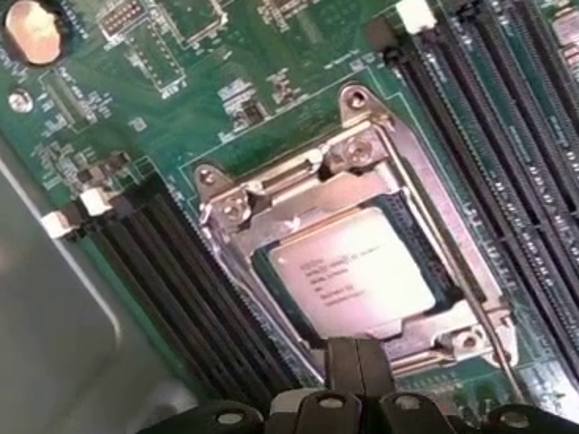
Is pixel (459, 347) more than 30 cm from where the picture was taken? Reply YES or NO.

NO

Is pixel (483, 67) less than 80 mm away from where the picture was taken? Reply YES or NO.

NO

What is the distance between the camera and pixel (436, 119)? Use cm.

16.4 cm

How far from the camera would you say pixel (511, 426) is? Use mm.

102 mm

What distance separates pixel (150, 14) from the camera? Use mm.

180 mm

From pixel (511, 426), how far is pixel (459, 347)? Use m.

0.093 m

